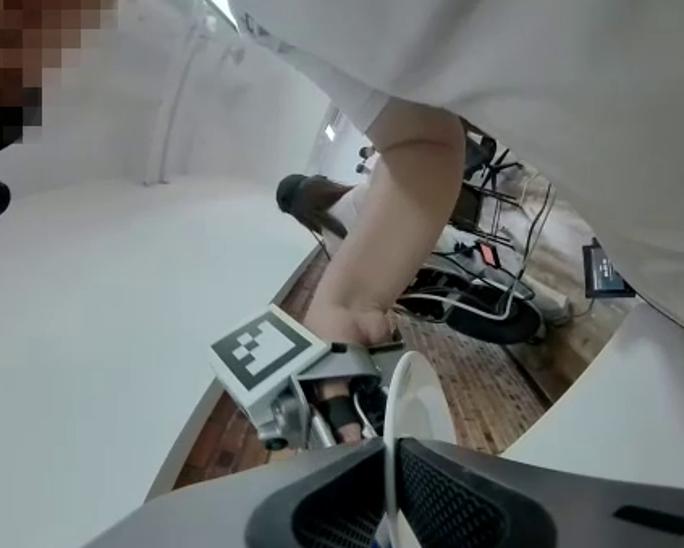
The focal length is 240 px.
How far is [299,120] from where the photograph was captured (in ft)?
10.856

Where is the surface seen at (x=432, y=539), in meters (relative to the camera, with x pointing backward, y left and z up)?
(-0.054, -0.029, -0.098)

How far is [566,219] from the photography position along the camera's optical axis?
1.372 meters

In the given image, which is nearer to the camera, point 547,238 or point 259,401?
point 259,401

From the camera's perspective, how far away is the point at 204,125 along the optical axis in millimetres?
2526

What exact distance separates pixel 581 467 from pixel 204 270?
3.609 feet

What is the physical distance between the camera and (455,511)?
49mm

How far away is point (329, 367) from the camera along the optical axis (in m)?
0.148

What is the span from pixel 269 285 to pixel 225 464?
0.557 m

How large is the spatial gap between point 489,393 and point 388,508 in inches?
42.83

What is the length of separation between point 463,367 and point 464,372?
3.8 cm

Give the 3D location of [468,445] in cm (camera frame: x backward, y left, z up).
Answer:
(-56.8, -37.5, -52.2)

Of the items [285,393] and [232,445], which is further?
[232,445]

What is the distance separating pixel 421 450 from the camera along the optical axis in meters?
0.078

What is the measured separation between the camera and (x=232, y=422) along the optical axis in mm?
482

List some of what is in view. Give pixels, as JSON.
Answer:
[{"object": "plate", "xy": [408, 417]}]

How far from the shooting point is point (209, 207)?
149.1 cm

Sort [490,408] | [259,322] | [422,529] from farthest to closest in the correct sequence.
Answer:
[490,408] > [259,322] > [422,529]
